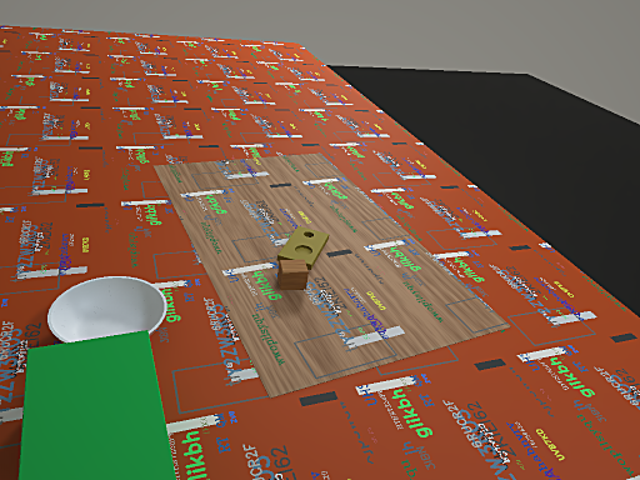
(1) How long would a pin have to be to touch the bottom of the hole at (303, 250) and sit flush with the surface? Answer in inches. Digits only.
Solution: 0.2
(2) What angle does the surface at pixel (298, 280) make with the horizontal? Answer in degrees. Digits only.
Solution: 90
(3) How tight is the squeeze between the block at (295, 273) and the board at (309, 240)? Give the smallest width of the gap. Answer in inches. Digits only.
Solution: 0.8
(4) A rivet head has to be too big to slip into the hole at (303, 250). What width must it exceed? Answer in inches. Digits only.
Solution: 1.0
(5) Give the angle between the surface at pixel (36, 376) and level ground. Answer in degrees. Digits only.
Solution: 0
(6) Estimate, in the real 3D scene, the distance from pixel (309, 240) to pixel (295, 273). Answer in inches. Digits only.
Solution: 4.6
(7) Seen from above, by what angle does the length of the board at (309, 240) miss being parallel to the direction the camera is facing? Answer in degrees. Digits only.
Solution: 12
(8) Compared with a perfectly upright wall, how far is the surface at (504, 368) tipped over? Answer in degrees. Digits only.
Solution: 90
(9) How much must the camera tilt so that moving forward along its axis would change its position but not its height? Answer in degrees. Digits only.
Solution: 32
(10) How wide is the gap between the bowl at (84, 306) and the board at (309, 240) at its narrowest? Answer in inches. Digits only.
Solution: 7.4
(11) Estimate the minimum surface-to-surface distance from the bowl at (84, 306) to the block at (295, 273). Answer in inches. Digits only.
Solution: 6.0
